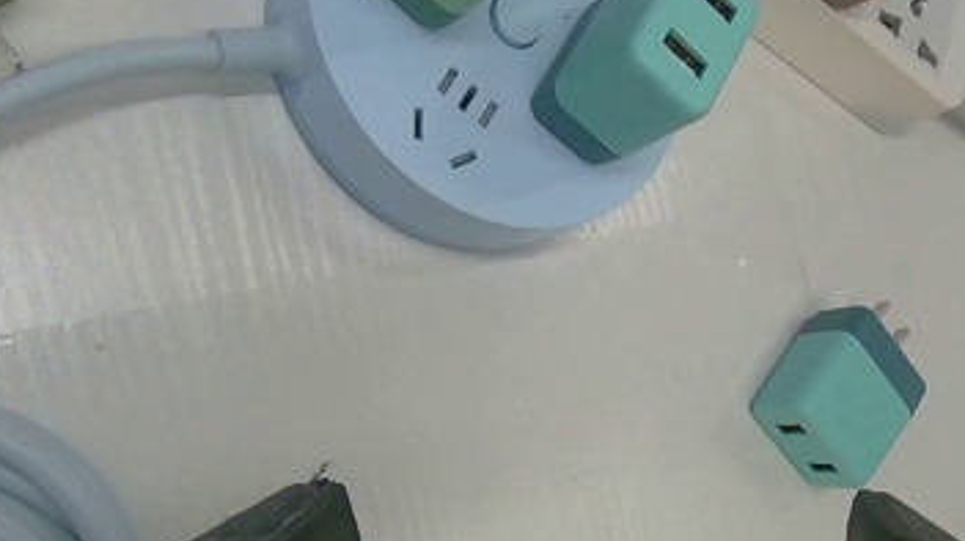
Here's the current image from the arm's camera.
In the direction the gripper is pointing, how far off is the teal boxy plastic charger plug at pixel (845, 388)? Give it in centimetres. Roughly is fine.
approximately 13 cm

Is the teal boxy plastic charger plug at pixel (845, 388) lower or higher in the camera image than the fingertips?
higher

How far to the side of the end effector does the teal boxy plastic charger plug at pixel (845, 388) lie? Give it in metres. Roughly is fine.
right 0.07 m

